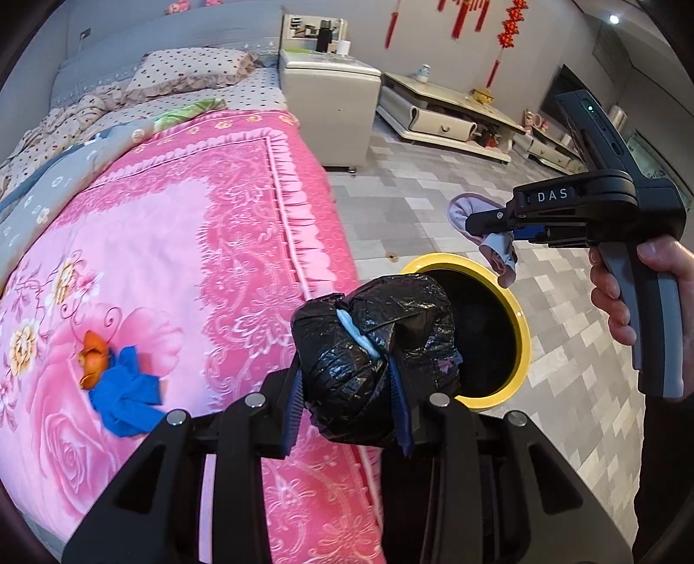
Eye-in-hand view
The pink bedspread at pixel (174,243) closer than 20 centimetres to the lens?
no
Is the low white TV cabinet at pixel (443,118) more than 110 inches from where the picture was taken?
no
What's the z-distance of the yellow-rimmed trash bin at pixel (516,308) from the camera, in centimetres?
41.8 centimetres
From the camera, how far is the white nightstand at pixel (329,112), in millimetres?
1065 millimetres
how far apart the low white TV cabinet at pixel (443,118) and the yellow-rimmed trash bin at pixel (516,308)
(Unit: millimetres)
1847 millimetres
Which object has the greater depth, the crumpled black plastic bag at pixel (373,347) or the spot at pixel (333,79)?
the spot at pixel (333,79)
